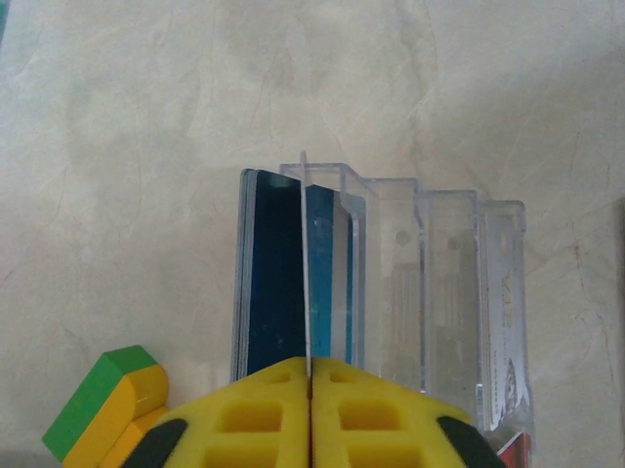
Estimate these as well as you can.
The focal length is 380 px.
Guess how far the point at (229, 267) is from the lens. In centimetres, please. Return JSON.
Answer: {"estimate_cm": 23.9}
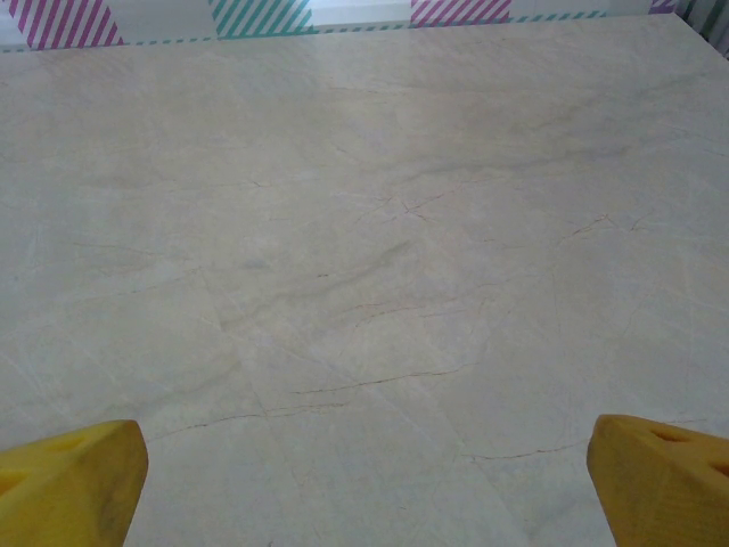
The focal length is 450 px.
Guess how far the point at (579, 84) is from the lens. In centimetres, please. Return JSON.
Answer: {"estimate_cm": 30.6}
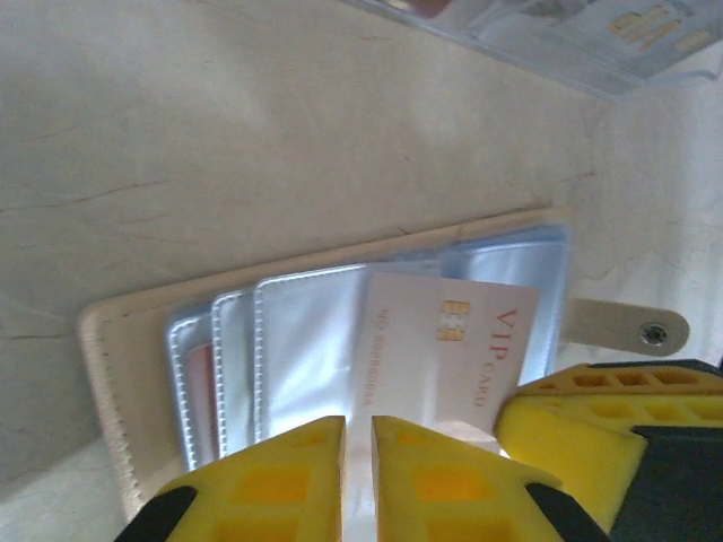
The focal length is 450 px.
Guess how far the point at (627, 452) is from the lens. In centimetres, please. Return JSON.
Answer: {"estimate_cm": 10.5}
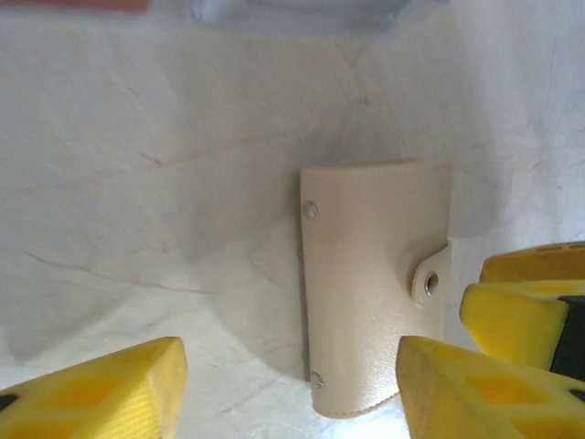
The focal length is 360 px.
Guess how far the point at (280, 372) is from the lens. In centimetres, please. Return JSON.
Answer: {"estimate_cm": 15.4}
